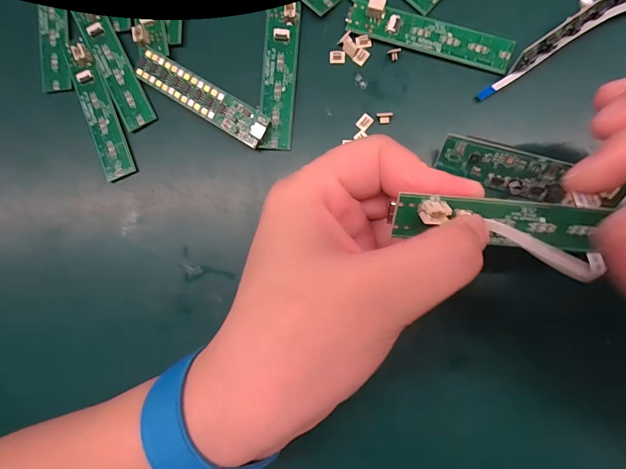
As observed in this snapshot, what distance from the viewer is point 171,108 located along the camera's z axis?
0.654ft

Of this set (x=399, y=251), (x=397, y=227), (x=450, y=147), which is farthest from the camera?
(x=450, y=147)

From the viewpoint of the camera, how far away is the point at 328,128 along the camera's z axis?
0.629 ft

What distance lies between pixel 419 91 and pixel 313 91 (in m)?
0.055

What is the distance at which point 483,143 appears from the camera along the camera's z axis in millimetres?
168

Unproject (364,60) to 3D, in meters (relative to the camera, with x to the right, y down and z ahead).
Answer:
(0.027, -0.092, 0.191)

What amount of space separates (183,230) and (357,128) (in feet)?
0.355

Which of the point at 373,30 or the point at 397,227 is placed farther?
the point at 373,30

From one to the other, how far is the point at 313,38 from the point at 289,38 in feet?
0.042

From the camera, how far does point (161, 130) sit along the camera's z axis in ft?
0.659

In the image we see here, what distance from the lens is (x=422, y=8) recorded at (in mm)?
187

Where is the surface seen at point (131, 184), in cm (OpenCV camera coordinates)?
(-10.0, -2.8, 20.1)

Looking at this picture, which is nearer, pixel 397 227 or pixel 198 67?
pixel 397 227

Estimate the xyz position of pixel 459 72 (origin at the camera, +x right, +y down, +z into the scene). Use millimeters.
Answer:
(74, -83, 185)

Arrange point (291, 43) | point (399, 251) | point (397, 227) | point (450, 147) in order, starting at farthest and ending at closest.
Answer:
point (291, 43)
point (450, 147)
point (397, 227)
point (399, 251)

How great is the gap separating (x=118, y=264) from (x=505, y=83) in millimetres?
224

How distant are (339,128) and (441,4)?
0.269ft

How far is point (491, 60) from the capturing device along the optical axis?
0.597ft

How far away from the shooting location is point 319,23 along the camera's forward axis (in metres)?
0.193

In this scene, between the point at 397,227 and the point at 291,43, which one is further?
the point at 291,43

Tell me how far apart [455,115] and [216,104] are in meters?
0.124

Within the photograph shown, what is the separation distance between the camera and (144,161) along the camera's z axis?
201 mm

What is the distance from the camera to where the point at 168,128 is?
201mm
